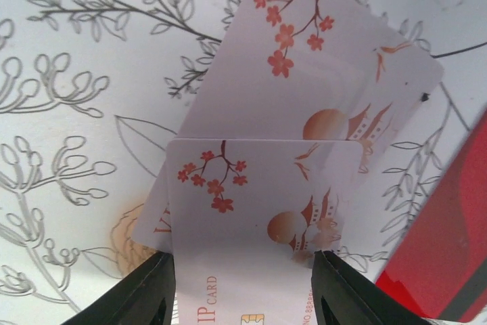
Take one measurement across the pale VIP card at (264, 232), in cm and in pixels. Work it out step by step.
Real span ≈ 5.3 cm
Endpoints: (172, 231), (340, 233)
Apparent span = sqrt((340 - 172)^2 + (233 - 231)^2) = 168 px
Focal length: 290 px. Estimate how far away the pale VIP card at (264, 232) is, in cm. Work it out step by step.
Depth = focal length * real span / apparent span = 290 * 5.3 / 168 = 9.1 cm
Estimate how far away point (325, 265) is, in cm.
8.3
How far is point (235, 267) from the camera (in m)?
0.097
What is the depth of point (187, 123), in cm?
7.5
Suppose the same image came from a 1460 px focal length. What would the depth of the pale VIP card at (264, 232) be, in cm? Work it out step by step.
Depth = focal length * real span / apparent span = 1460 * 5.3 / 168 = 46.1 cm
